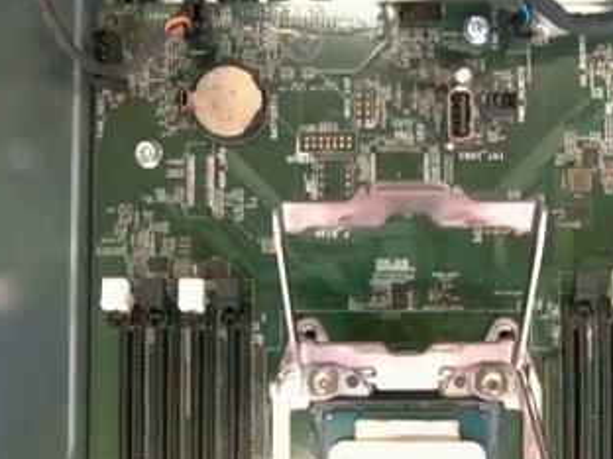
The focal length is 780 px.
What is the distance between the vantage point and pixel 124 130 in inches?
9.08

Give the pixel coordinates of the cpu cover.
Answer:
(405, 214)

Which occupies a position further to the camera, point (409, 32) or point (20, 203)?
point (409, 32)

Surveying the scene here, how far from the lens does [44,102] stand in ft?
0.679

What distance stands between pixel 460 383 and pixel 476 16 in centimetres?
10.5

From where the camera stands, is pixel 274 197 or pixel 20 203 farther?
pixel 274 197

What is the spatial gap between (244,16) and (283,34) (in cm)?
1.3

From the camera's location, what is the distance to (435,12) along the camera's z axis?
0.714 feet

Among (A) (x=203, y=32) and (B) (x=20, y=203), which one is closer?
(B) (x=20, y=203)

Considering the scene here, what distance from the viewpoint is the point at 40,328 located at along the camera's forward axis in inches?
8.07

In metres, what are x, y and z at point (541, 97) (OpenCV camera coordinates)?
(0.067, -0.038, 0.218)

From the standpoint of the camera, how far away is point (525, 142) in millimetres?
218

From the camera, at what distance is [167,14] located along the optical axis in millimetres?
231

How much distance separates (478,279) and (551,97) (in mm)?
56

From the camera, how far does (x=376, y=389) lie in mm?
210

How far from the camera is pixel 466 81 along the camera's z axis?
0.690 ft

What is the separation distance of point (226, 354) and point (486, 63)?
0.111 meters

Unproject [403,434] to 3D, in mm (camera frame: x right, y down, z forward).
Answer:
(27, 56, 212)
